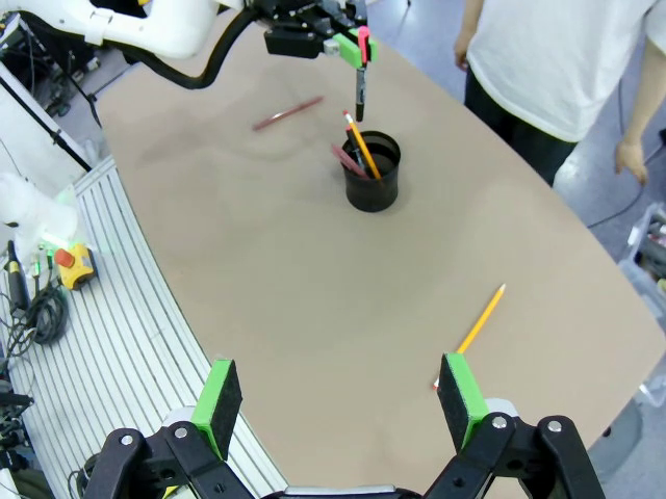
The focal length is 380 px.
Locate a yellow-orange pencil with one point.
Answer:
(363, 149)

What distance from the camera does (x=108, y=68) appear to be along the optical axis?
2211 mm

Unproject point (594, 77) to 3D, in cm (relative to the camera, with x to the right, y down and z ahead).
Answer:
(47.5, -33.1, 51.4)

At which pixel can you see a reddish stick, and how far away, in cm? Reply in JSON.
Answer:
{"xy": [343, 158], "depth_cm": 50.1}

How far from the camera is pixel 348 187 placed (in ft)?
1.795

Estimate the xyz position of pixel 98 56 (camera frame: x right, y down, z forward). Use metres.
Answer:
(-1.881, -1.624, 2.303)

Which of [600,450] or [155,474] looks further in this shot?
[600,450]

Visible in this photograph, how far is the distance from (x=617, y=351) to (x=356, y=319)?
0.420 m

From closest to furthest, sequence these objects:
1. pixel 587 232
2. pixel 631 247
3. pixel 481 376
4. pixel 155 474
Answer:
1. pixel 155 474
2. pixel 481 376
3. pixel 587 232
4. pixel 631 247

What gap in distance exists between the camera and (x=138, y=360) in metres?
0.683

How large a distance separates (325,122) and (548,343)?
1.713 ft

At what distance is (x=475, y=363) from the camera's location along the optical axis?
48.9 centimetres

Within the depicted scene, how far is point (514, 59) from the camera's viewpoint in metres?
0.624

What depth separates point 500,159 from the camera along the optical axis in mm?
587

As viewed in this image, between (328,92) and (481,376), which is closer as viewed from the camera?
(481,376)

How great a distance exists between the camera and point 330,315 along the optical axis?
53.6 cm

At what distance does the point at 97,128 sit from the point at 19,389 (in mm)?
1896

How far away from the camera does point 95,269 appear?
2.509 feet

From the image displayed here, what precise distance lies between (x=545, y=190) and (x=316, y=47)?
0.438m
